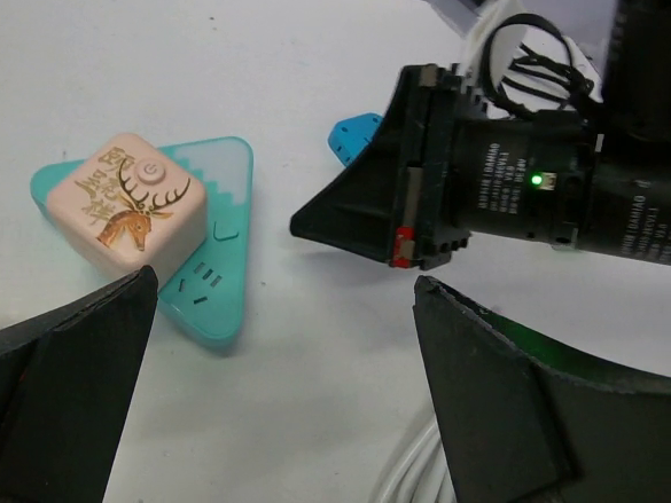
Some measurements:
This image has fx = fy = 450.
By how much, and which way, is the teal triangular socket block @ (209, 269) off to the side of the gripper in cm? My estimate is 4.9 centimetres to the left.
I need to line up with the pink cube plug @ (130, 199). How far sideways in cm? Around 7.4 centimetres to the left.
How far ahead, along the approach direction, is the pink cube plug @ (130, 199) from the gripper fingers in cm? Around 5.9 centimetres to go.
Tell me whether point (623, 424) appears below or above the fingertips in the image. In the image, point (623, 424) is below the fingertips.
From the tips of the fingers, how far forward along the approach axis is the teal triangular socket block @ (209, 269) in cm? Around 6.7 centimetres to go.
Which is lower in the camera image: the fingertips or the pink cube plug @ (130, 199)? In the camera image, the fingertips appear lower than the pink cube plug @ (130, 199).
